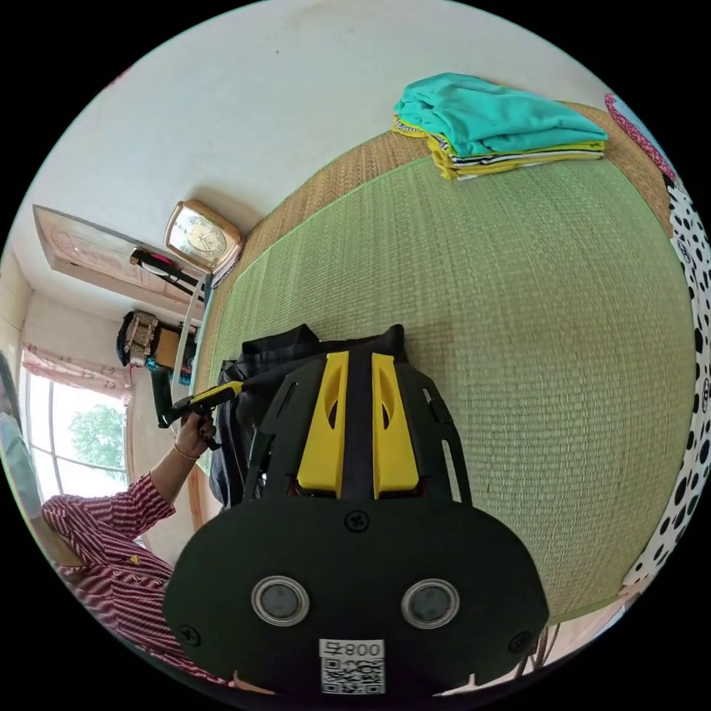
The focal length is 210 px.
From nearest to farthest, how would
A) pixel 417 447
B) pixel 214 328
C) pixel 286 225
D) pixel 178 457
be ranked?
1. pixel 417 447
2. pixel 178 457
3. pixel 286 225
4. pixel 214 328

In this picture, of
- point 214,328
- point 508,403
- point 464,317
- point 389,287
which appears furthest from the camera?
point 214,328

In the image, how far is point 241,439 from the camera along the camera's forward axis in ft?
1.191

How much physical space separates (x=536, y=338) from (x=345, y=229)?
329 millimetres

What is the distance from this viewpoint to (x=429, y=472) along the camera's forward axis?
2.40 inches

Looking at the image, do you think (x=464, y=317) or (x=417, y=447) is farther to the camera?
(x=464, y=317)

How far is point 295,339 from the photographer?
285 mm

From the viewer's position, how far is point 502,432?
0.141 m

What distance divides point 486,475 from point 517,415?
2.28 inches

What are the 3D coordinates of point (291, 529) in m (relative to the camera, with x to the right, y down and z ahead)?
(-0.016, 0.043, 0.042)

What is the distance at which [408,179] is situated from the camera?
25.9 cm

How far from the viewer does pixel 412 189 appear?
0.252 m

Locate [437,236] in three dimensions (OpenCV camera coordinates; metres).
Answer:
(0.103, -0.154, 0.215)

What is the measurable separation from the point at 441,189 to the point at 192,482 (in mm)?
3317

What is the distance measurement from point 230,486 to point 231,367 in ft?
0.898

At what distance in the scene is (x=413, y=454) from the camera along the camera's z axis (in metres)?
0.068

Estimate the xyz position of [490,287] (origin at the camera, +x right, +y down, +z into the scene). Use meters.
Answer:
(0.134, -0.073, 0.169)

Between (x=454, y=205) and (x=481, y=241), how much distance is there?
7.7cm

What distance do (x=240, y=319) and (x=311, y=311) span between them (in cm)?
31.5

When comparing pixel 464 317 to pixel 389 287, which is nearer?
pixel 464 317

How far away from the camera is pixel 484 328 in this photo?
0.552 feet

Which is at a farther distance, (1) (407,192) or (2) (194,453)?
(2) (194,453)

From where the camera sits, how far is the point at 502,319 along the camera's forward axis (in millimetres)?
158
